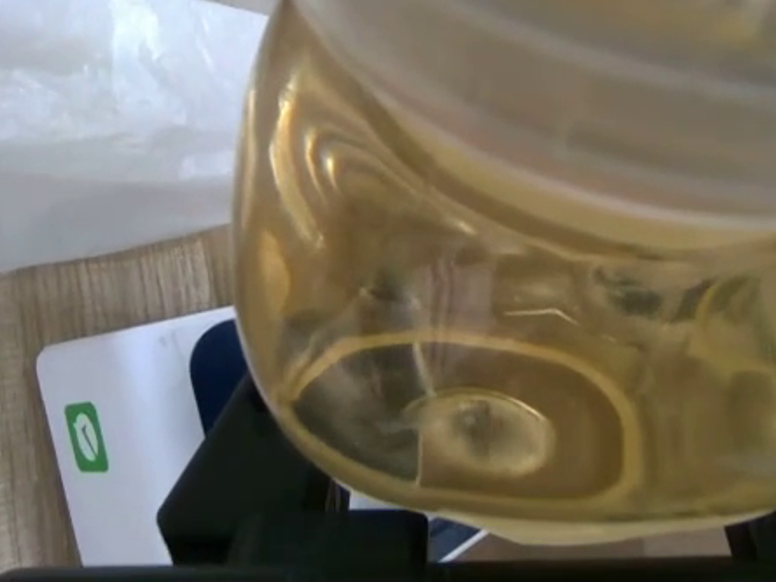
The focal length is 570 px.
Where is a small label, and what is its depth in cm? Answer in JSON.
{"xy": [83, 418], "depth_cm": 14.6}
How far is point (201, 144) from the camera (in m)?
0.13
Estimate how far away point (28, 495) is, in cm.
15.6
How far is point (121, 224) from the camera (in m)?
0.15
